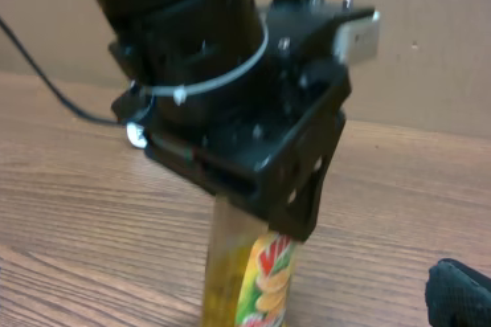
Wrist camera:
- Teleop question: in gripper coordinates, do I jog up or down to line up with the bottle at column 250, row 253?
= down
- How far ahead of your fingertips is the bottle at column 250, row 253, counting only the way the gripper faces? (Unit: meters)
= 0.107
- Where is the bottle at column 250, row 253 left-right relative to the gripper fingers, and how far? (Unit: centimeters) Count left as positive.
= -1.4
